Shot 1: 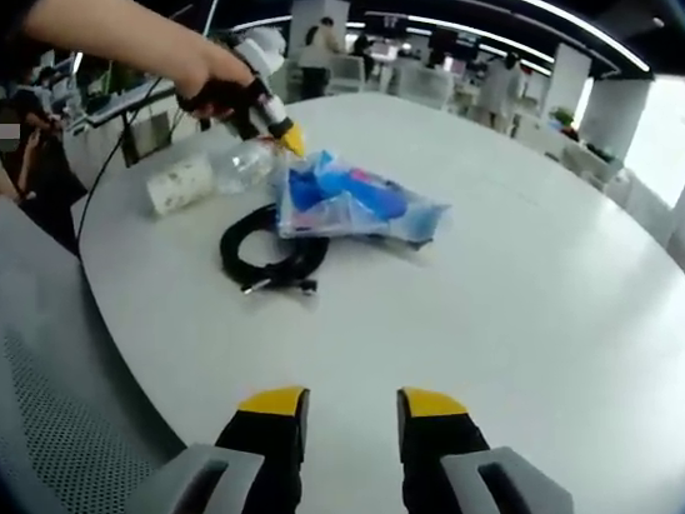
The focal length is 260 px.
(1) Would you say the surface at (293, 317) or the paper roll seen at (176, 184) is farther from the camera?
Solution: I'd go with the paper roll seen at (176, 184).
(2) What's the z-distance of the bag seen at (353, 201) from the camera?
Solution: Roughly 0.224 m from the viewpoint.
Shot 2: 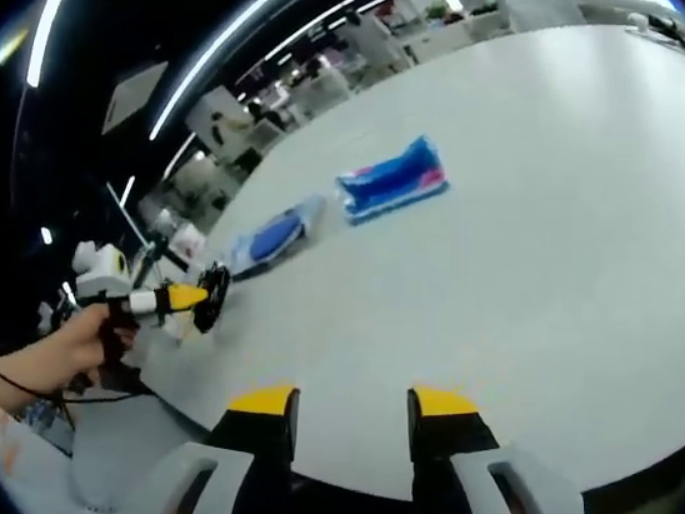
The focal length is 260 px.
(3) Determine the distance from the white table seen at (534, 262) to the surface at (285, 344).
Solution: Best guess: 0.232 m.
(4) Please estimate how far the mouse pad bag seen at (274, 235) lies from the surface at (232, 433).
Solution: About 0.364 m, straight-line.
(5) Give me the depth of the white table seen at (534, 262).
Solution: The depth is 0.150 m.
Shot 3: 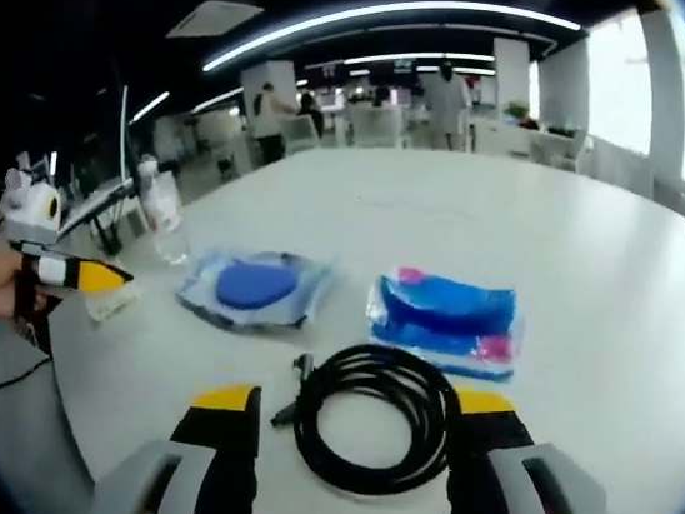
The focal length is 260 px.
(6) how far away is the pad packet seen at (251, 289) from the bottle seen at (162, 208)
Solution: Straight line: 0.216 m.
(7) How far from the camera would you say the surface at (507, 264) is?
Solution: The surface at (507, 264) sits about 0.288 m away.
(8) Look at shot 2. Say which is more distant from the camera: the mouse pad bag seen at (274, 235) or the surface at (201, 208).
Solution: It's the surface at (201, 208).
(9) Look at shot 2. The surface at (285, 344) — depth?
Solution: 0.251 m.
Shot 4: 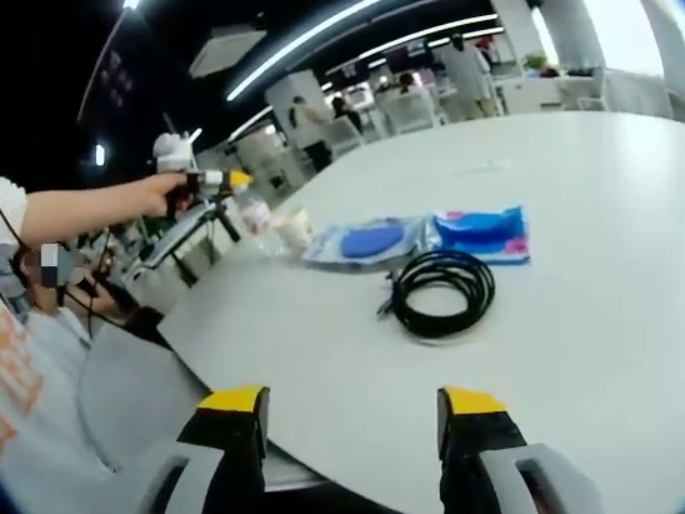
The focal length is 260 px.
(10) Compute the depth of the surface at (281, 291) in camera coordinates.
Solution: Roughly 0.429 m.
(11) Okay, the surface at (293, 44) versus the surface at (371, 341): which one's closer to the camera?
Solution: The surface at (371, 341) is closer.
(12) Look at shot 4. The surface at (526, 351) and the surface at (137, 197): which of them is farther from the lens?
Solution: The surface at (137, 197), I'd say.
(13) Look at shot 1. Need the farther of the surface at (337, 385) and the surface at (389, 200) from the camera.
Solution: The surface at (389, 200), by depth.
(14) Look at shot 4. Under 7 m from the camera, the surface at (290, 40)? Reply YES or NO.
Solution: YES
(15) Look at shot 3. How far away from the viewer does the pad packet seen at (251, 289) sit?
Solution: It's about 0.283 m away.
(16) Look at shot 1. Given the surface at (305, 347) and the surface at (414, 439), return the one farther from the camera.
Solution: The surface at (305, 347) is the farther one.
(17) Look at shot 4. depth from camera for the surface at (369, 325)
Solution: About 0.285 m.
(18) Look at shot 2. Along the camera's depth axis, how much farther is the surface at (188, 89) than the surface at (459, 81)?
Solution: About 2.946 m further away.
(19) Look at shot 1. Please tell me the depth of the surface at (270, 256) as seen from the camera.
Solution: About 0.248 m from the camera.
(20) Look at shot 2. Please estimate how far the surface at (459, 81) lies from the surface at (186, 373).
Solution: Estimated: 0.774 m.
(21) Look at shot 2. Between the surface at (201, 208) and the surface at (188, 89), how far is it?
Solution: Approximately 2.335 m.
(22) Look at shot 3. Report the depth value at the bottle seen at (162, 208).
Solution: I'd say 0.334 m.
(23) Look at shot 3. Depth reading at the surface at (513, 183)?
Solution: About 0.545 m.
